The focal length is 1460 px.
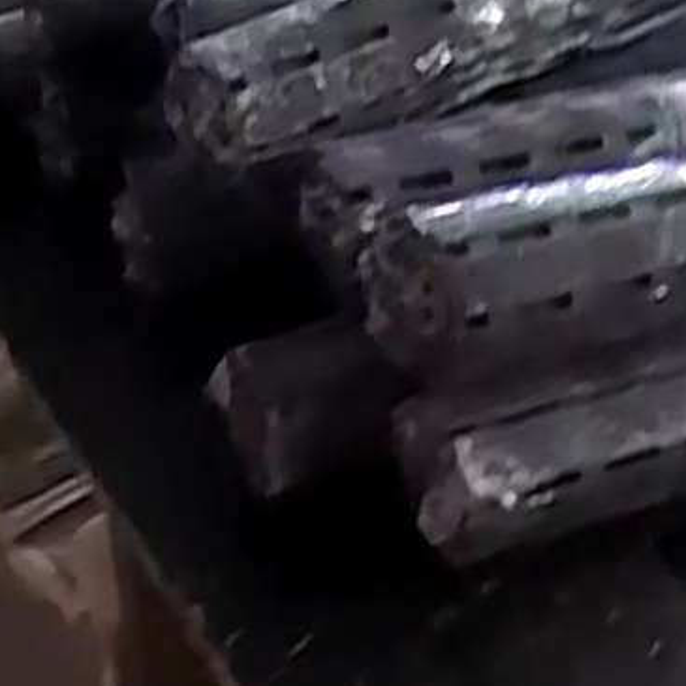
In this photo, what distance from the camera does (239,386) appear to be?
0.72 metres

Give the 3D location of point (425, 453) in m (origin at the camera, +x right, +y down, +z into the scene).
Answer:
(0.039, 0.051, 0.679)

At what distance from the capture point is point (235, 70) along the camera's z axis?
0.79 m

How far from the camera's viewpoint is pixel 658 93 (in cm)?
78.2

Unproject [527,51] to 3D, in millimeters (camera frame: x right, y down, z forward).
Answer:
(106, -168, 837)

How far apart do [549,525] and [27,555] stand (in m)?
0.78

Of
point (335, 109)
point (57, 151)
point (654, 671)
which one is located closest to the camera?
point (654, 671)

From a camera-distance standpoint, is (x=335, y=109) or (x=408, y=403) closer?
(x=408, y=403)

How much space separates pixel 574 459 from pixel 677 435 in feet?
0.17

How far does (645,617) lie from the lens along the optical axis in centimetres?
66.2

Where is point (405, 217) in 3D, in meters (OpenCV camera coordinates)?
(0.029, -0.059, 0.684)

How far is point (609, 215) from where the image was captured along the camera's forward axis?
68.8cm

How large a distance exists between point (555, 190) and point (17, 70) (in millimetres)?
444

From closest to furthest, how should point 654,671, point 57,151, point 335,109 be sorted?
1. point 654,671
2. point 335,109
3. point 57,151

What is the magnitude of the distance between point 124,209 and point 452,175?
8.74 inches

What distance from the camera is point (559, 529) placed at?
2.267ft

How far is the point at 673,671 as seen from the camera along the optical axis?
64.8 centimetres

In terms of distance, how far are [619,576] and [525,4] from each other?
345 millimetres

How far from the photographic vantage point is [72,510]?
1353mm

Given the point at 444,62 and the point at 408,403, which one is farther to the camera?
the point at 444,62

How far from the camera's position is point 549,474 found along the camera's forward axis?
66.7cm

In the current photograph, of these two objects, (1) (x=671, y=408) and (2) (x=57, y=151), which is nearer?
(1) (x=671, y=408)

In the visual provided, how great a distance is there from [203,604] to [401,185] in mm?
223
